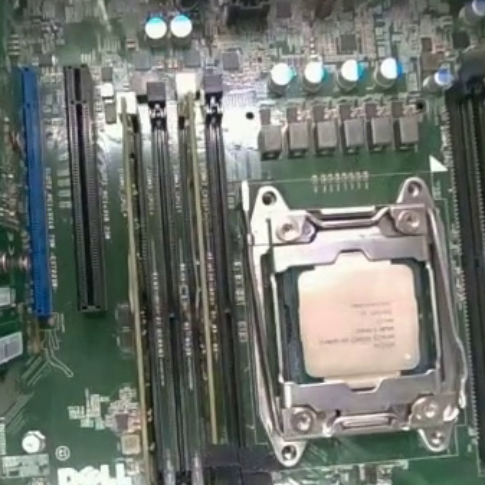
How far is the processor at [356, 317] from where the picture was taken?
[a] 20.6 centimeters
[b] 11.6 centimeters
[a]
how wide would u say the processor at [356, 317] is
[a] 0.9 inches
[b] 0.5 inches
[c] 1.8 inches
[c]
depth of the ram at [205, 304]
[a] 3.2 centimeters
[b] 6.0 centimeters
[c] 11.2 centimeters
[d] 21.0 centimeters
[d]
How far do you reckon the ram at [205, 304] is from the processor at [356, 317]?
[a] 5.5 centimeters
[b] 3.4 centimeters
[a]
